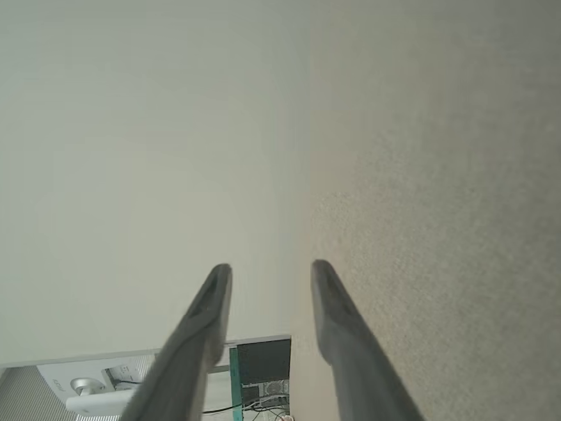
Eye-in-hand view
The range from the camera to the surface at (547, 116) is 9 centimeters.
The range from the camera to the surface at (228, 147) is 70 centimeters.
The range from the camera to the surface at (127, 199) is 72 centimeters.
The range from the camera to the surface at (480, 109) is 12 centimeters.
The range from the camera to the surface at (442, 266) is 14 centimeters.
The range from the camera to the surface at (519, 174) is 10 centimeters.
